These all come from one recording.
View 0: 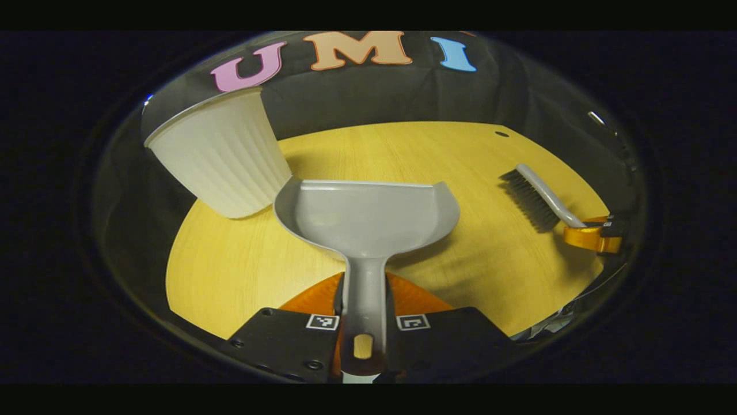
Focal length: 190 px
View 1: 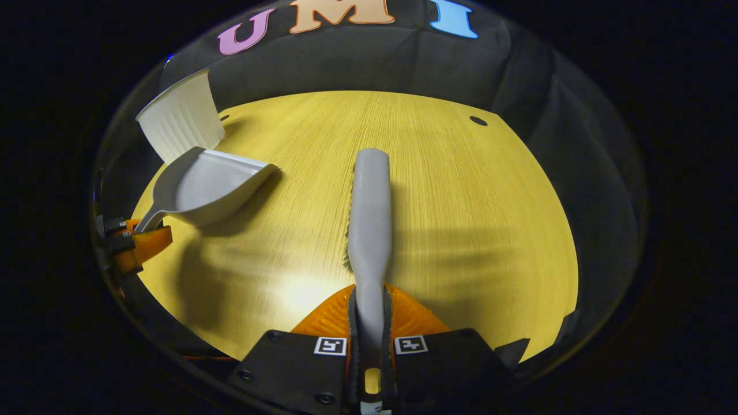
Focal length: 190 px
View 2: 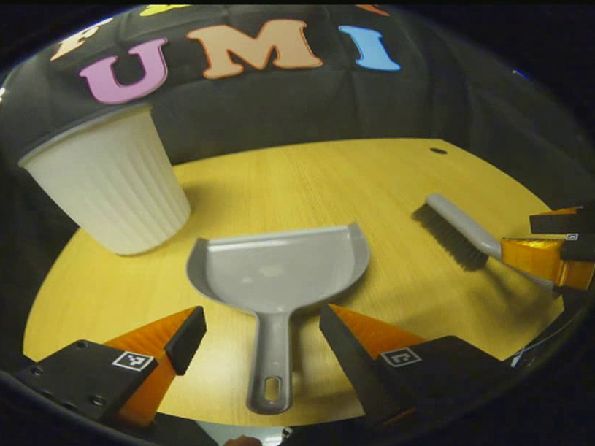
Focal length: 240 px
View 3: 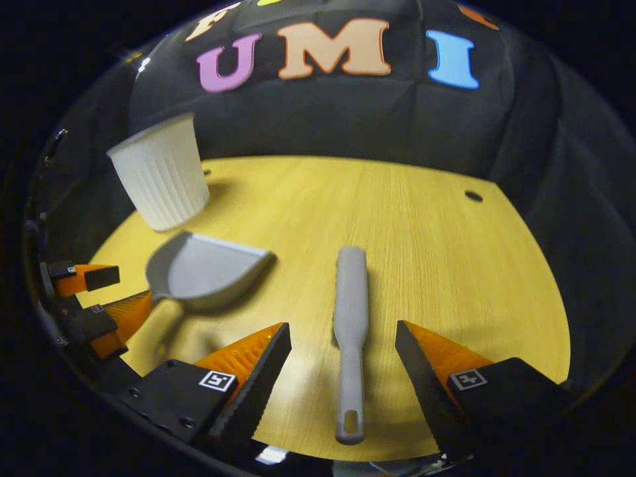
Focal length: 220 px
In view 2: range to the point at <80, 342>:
5.4 centimeters
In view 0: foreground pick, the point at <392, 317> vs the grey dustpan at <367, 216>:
the point at <392, 317>
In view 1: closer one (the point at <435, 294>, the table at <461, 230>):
the point at <435, 294>
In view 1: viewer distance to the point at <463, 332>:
6.4 centimeters
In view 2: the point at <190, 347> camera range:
10.7 centimeters
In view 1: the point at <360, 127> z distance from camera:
23.6 centimeters
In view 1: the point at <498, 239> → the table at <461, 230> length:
4.4 centimeters
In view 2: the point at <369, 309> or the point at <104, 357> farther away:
the point at <369, 309>
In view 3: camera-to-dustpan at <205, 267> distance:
25.4 centimeters
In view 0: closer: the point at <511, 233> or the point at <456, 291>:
the point at <456, 291>
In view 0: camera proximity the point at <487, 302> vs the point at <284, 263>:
the point at <487, 302>
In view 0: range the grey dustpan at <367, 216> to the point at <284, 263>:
11.0 centimeters
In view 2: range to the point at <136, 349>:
7.1 centimeters
